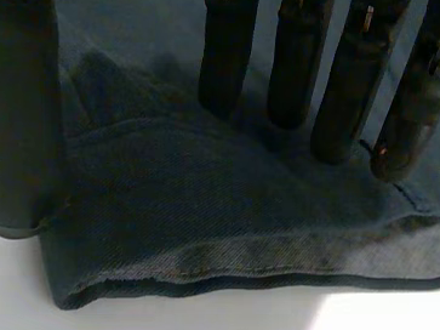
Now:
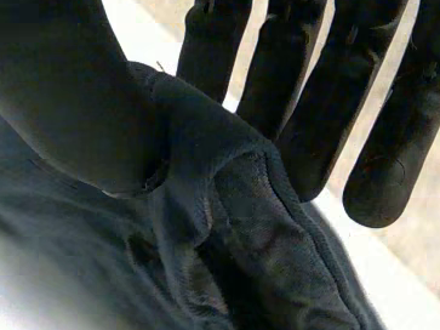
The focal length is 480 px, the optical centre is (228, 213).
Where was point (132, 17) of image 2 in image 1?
out of view
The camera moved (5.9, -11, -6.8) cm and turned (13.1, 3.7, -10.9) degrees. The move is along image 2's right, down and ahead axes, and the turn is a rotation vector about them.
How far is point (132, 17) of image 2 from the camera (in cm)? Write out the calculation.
Same point in image 1: out of view, so can't triangulate
Depth by eye ≈ 81.6 cm
